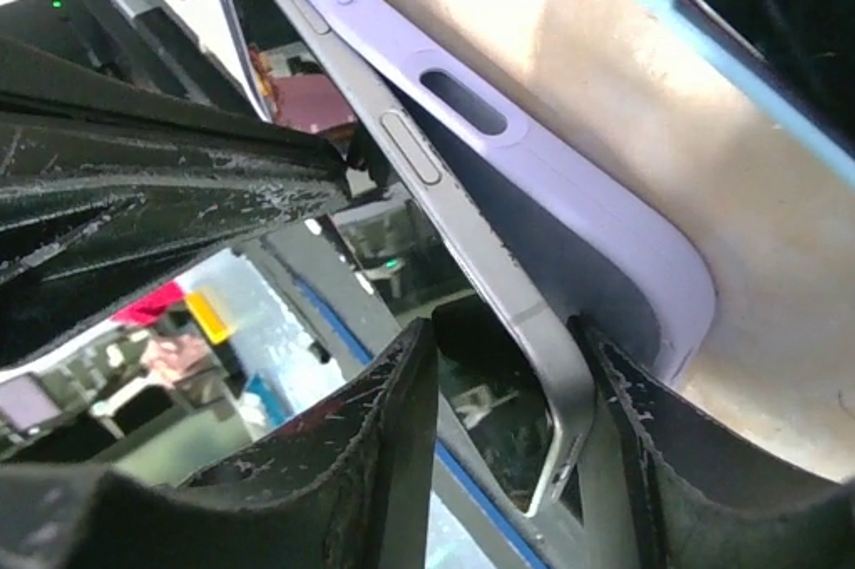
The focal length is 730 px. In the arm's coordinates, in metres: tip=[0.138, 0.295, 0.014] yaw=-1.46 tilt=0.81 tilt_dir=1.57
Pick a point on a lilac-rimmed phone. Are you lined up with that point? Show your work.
Lilac-rimmed phone: pixel (626, 231)
Going straight down, the gripper lands at: (517, 322)
Gap right in the image ≈ 0.023 m
Gap up in the image ≈ 0.043 m
Image right, in the arm's axes = (cos(yaw), sin(yaw)) = (cos(-1.46), sin(-1.46)) = (0.111, -0.994)
Image up, in the arm's axes = (-sin(yaw), cos(yaw)) = (0.994, 0.111)
Move = gap right × image right + gap up × image up = 0.023 × (0.111, -0.994) + 0.043 × (0.994, 0.111) = (0.045, -0.018) m
New position = tip + move = (0.138, 0.295) + (0.045, -0.018) = (0.183, 0.277) m
Length of the move = √(0.045² + (-0.018)²) = 0.048 m
Lined up (within 0.02 m)? 0.048 ≥ 0.02, so no
